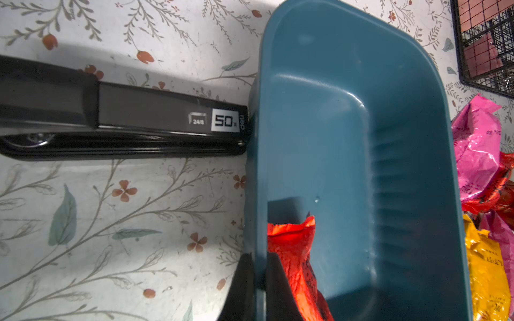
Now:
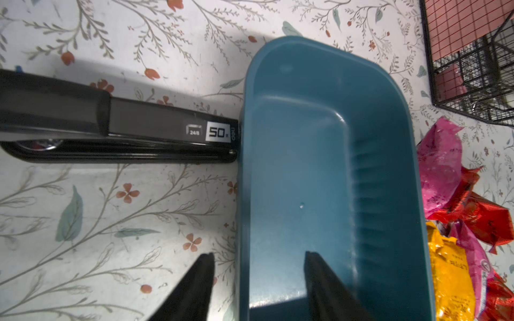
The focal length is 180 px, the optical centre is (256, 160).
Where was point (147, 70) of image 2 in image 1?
[139, 52]
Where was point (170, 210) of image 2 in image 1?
[172, 208]
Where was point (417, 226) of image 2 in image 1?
[452, 221]
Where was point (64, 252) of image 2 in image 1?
[58, 257]
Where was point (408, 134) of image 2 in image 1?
[443, 117]
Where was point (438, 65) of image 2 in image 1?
[468, 37]
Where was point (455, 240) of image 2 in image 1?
[487, 233]
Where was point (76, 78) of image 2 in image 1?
[61, 65]
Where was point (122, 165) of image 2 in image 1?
[116, 160]
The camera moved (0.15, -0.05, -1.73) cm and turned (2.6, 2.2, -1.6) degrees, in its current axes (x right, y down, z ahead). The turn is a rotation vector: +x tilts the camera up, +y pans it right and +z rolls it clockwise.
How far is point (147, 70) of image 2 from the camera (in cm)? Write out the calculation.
In image 1: (139, 52)
Lens distortion: small, but non-square pixels can throw off triangulation
Estimated depth: about 15.5 cm
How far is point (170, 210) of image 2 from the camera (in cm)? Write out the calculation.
In image 1: (172, 208)
Lens distortion: small
With the camera's turn undone = (172, 208) rotated by (-2.6, -2.2, 1.6) degrees = (161, 215)
Disparity in x = 161 - 170 = -9 px, too small to triangulate
Estimated depth: about 14.8 cm
